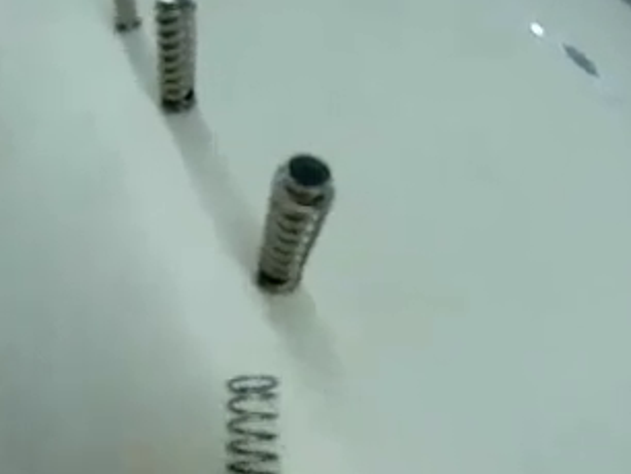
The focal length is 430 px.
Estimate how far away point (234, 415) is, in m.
0.133
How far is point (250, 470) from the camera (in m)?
0.126
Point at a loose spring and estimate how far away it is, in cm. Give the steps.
Pixel: (252, 442)
Edge pixels: (225, 461), (279, 461)
Size in the image = 279 - 225 = 54 px
Actual size: about 1.7 cm
Distance from the camera = focal length * actual size / size in the image = 430 * 1.7 / 54 = 13.5 cm
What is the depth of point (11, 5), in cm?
21.4
